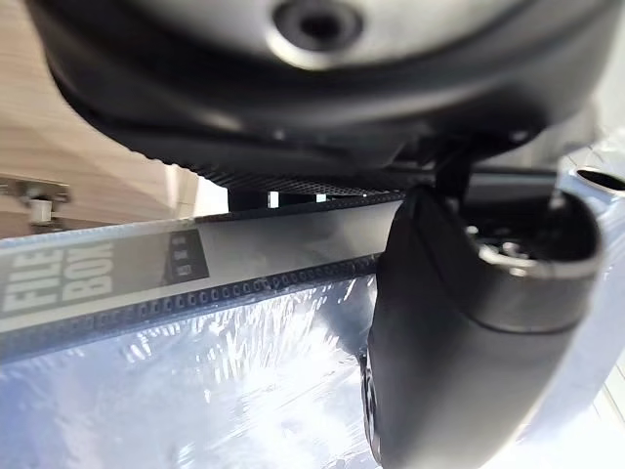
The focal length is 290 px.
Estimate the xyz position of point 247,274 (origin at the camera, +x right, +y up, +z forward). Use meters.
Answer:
(-0.021, -0.006, 0.079)

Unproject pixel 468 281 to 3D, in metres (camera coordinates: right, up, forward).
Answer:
(0.026, -0.006, 0.053)

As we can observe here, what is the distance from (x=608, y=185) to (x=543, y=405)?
4.40 inches

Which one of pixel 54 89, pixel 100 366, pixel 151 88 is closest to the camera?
pixel 151 88

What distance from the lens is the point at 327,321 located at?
0.284 ft

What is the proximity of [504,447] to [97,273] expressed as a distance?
4.23 inches

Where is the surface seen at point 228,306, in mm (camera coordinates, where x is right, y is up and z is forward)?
(-24, -14, 72)

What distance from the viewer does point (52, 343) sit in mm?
62

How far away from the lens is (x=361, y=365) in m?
0.099

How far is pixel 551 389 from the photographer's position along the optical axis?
0.475 ft

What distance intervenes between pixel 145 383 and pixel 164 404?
0.010m

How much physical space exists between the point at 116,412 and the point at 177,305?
0.115ft

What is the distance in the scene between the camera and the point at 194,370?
0.253ft

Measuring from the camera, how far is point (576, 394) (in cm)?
15.9

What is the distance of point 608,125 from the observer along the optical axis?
0.154 feet

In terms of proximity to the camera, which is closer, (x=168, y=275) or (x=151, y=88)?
(x=151, y=88)

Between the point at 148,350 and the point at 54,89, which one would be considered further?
the point at 54,89

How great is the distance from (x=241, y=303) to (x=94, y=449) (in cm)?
6.1

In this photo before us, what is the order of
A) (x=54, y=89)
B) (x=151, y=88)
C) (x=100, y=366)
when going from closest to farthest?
1. (x=151, y=88)
2. (x=100, y=366)
3. (x=54, y=89)

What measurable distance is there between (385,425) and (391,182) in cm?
6.7

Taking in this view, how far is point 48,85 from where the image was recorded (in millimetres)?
197

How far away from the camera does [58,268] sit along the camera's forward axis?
0.235 feet

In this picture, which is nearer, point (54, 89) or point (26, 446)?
point (26, 446)
